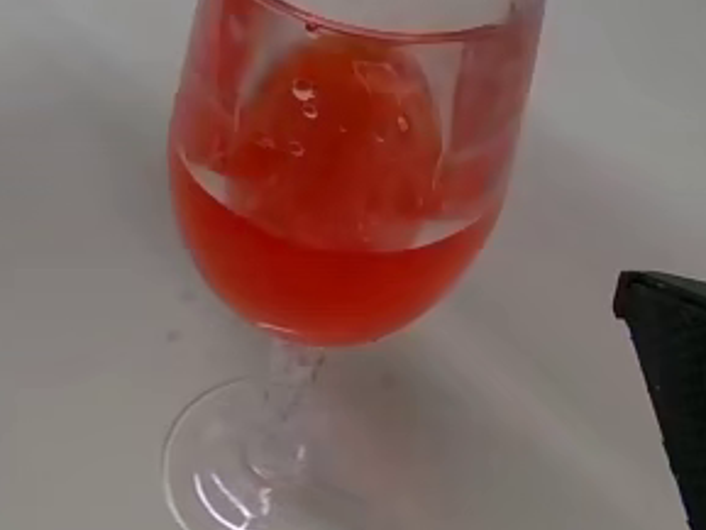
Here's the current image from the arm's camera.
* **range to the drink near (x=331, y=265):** 6.8 inches
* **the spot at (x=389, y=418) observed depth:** 12.1 inches
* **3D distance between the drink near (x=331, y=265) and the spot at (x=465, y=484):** 5.7 inches
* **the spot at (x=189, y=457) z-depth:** 11.2 inches
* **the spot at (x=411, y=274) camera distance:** 7.0 inches
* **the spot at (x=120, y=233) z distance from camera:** 13.4 inches
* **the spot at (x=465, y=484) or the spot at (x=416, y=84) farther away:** the spot at (x=465, y=484)
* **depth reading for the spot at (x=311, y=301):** 7.0 inches
